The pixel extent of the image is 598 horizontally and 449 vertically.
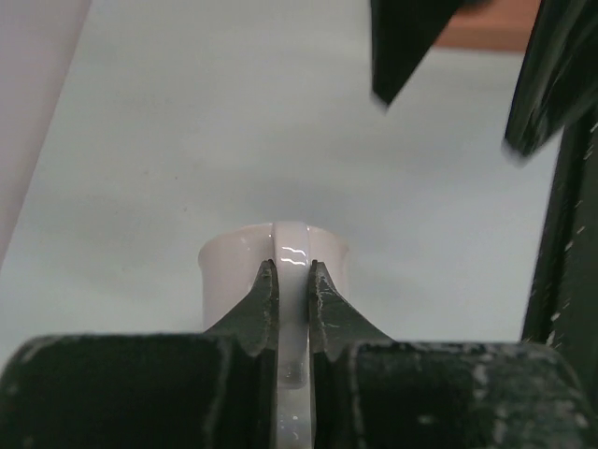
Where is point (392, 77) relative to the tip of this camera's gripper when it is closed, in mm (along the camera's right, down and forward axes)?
(52, -100, 51)

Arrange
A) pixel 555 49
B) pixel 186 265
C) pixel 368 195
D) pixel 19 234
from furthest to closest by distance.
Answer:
1. pixel 19 234
2. pixel 186 265
3. pixel 368 195
4. pixel 555 49

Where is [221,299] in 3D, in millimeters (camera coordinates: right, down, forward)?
(-37, 33, 167)

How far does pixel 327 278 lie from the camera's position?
4.90 inches

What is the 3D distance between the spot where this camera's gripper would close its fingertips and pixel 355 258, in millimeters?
292

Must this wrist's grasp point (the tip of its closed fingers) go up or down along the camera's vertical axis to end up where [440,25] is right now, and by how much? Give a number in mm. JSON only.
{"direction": "up", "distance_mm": 127}

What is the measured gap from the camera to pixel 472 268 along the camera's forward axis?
404mm

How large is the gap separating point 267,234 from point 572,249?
372mm

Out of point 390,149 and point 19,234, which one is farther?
point 19,234

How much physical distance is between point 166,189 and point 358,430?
0.507m

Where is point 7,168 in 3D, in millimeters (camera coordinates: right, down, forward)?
(-427, -85, 524)

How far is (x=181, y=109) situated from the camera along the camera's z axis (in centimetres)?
51.6

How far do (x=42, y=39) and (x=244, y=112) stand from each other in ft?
1.077

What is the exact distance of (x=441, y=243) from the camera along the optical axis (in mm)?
415

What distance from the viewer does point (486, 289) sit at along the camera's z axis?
39.8 centimetres

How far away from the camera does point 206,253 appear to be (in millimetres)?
187

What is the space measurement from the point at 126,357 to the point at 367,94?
18.55 inches

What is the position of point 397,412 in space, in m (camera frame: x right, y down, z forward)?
(0.008, 0.016, 0.030)

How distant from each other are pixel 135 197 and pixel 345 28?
0.366 meters

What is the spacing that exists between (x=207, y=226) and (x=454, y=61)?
371 mm

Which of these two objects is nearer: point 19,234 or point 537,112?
point 537,112

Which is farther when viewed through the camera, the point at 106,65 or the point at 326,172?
the point at 106,65

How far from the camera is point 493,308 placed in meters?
0.394

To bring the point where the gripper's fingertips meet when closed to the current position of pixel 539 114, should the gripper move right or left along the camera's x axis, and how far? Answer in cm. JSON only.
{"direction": "right", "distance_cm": 8.1}

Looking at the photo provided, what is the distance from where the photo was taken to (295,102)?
0.478 m

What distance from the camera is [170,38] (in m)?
0.538

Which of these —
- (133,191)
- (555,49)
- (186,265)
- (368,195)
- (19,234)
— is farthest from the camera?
(19,234)
